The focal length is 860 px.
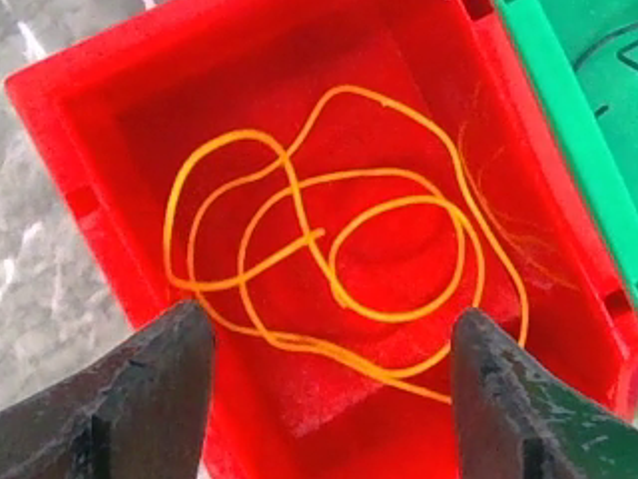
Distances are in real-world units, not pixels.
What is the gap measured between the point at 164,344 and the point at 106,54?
113mm

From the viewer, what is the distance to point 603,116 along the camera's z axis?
30.2 centimetres

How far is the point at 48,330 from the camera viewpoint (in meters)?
0.295

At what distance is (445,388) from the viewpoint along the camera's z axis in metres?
0.305

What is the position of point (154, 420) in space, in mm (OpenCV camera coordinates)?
(-20, 22, 106)

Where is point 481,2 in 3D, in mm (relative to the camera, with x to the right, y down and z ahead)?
(43, -63, 224)

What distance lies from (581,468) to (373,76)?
22.9 cm

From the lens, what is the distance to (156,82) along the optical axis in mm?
264

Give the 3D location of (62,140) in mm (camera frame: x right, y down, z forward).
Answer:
(-62, -24, 212)

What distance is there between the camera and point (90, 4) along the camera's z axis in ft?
0.942

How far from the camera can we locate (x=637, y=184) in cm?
30.6

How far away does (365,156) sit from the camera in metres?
0.296

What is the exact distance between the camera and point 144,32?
0.213m

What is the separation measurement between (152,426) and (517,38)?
156mm

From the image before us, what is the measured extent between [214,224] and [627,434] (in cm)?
21.7

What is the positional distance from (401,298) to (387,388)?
1.27 inches

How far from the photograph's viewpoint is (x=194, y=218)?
0.293 meters

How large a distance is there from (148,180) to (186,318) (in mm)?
165
